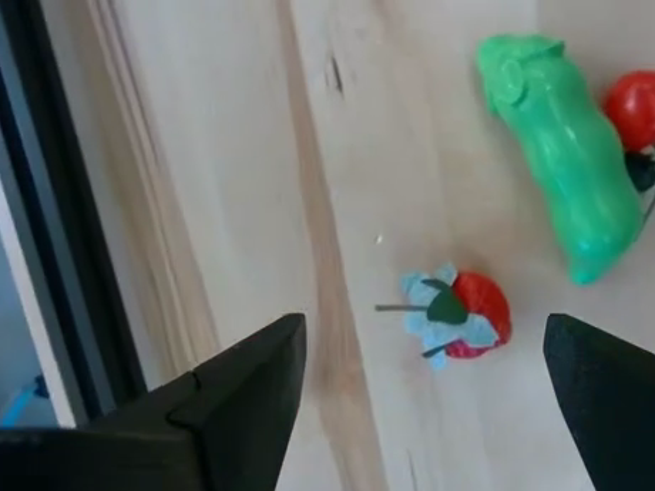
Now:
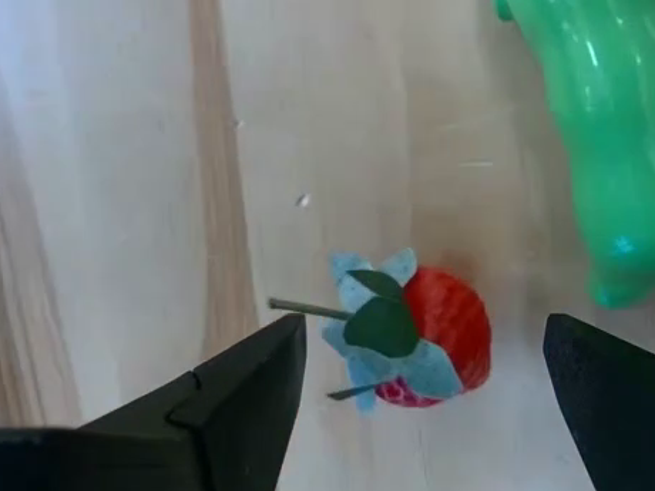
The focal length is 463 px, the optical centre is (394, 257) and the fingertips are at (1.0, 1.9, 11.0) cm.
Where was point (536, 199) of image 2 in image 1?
[527, 222]
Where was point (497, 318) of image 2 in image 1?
[511, 296]
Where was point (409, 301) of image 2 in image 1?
[457, 293]
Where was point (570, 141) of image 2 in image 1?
[544, 187]
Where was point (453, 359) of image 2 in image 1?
[490, 321]
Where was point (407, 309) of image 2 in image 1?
[457, 298]
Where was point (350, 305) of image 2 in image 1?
[422, 301]
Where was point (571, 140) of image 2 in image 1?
[545, 186]
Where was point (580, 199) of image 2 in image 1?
[555, 223]
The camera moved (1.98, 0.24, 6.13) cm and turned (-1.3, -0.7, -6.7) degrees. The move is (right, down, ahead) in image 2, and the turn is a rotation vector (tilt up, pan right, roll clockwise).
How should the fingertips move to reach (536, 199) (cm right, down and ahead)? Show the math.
Same point in image 1: (527, 222)
Lens distortion: small
With the camera's turn undone = (527, 222) rotated by (1.3, 0.7, 6.7) degrees = (537, 227)
Disparity in y = 227 - 199 = 28 px
Pixels from centre = 227 - 257 = -30 px
Depth = (focal length · move down - pixels from centre · move ahead) / disparity = (463 · 0.24 - (-30) · 6.13) / 28 = (111.12 - (-183.9)) / 28 = 295.02 / 28 = 10.5 cm
Right of the camera = (x - centre x) · depth / focal length = (536 - 394) · 10.5 / 463 = 3.2 cm
Down from the camera = (y - centre y) · depth / focal length = (199 - 257) · 10.5 / 463 = -1.3 cm
Offset = (right, down, depth) - fingertips = (3.2, -1.3, 10.5) - (1.0, 1.9, 11.0) = (2.2, -3.2, -0.5) cm
Would the fingertips close on that exact spot? no
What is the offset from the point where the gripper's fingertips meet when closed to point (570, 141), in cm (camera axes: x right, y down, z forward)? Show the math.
Same point in image 1: (544, 187)
Lens distortion: small
With the camera's turn undone = (544, 187) rotated by (1.3, 0.7, 6.7) degrees = (559, 194)
Disparity in y = 194 - 141 = 53 px
Pixels from centre = 194 - 257 = -63 px
Depth = (focal length · move down - pixels from centre · move ahead) / disparity = (463 · 0.24 - (-63) · 6.13) / 53 = (111.12 - (-386.19)) / 53 = 497.31 / 53 = 9.4 cm
Right of the camera = (x - centre x) · depth / focal length = (570 - 394) · 9.4 / 463 = 3.6 cm
Down from the camera = (y - centre y) · depth / focal length = (141 - 257) · 9.4 / 463 = -2.4 cm
Offset = (right, down, depth) - fingertips = (3.6, -2.4, 9.4) - (1.0, 1.9, 11.0) = (2.6, -4.3, -1.6) cm
Would the fingertips close on that exact spot? no
